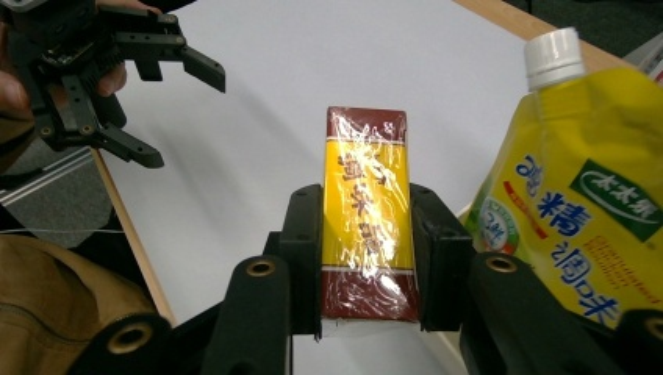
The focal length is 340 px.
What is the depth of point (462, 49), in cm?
43.3
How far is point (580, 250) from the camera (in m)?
0.16
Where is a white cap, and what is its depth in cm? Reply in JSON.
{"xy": [554, 57], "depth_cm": 14.0}
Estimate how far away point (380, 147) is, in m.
0.11
